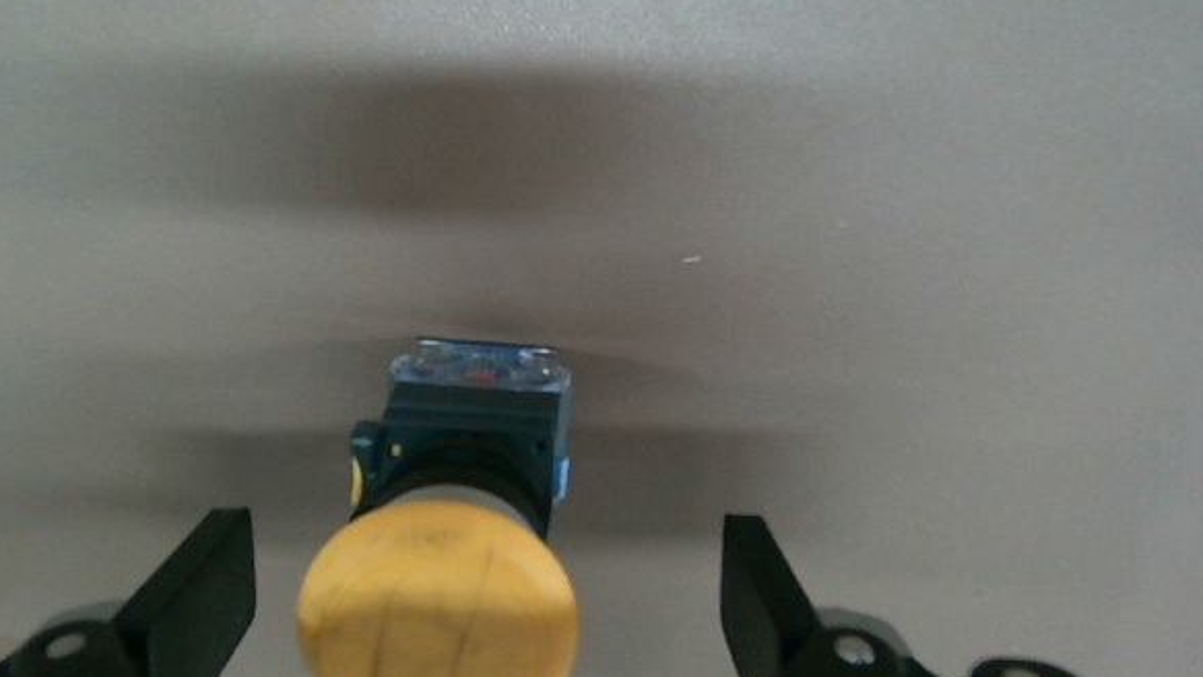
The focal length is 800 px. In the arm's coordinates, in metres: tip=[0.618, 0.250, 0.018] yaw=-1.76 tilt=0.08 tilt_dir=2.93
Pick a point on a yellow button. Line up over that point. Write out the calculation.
Yellow button: pixel (436, 622)
Spot straight below the gripper: (500, 483)
Gap right in the picture ≈ -0.004 m
Gap up in the picture ≈ 0.023 m (as if seen from straight overhead; perspective puts the point's pixel below the landing spot)
Picture right, in the arm's axes = (cos(yaw), sin(yaw)) = (cos(-1.76), sin(-1.76)) = (-0.188, -0.982)
Picture up, in the arm's axes = (-sin(yaw), cos(yaw)) = (0.982, -0.188)
Move = gap right × picture right + gap up × picture up = -0.004 × (-0.188, -0.982) + 0.023 × (0.982, -0.188) = (0.023, 0.000) m
Target = tip + move = (0.618, 0.250) + (0.023, 0.000) = (0.641, 0.250) m
Distance to move = √(0.023² + 0.000²) = 0.023 m
Lined up already (within 0.02 m)? 0.023 ≥ 0.02, so no
